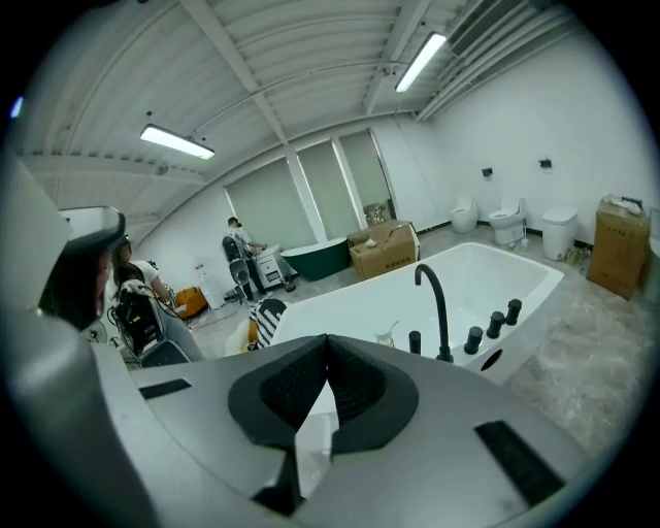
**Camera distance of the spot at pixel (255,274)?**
2.86 m from the camera.

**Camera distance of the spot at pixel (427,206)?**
3.05 m from the camera.

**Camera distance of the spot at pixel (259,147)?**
2.46 m from the camera.

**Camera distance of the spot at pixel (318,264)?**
2.75 m from the camera.

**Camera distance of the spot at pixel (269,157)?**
2.81 m from the camera.

